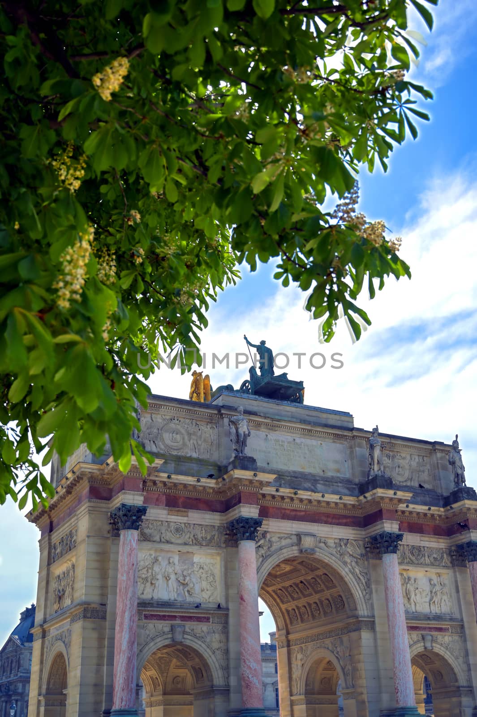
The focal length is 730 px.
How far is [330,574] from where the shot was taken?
31656mm

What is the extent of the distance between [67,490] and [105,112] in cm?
2447

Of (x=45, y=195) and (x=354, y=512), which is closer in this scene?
(x=45, y=195)

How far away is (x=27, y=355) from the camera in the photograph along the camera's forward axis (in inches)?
190

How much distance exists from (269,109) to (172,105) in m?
1.15

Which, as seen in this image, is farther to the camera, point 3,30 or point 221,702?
point 221,702

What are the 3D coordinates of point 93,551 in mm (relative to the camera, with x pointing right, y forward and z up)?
(-5316, 26578, -7063)

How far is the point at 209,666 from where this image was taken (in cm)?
2706

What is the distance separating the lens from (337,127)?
6.48 meters

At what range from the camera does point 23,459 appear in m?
7.39

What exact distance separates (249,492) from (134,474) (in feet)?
16.0

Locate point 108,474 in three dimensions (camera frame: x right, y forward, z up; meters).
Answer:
(-4.87, 27.22, -4.36)

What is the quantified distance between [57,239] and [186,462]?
79.7ft

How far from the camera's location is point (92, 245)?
7836 millimetres

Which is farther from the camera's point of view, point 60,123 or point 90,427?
point 60,123

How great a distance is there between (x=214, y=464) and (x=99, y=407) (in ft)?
84.1

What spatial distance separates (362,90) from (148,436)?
23.4 metres

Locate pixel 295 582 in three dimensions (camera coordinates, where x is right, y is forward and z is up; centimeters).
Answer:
(268, 3422, -1055)

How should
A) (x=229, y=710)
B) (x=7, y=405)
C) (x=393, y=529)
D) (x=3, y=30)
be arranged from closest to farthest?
(x=3, y=30)
(x=7, y=405)
(x=229, y=710)
(x=393, y=529)

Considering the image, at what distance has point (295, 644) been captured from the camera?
35.1 meters

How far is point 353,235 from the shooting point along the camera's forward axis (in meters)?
6.80

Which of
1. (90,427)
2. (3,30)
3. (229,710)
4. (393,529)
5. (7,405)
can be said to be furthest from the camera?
(393,529)

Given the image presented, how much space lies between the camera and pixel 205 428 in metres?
31.0
